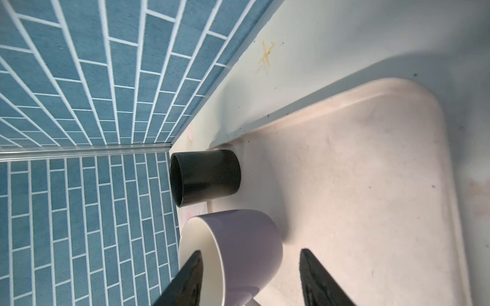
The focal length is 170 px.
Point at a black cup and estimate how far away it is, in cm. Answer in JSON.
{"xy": [207, 177], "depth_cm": 26.1}
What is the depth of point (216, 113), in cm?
36.1
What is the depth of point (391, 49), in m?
0.127
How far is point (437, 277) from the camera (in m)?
0.114
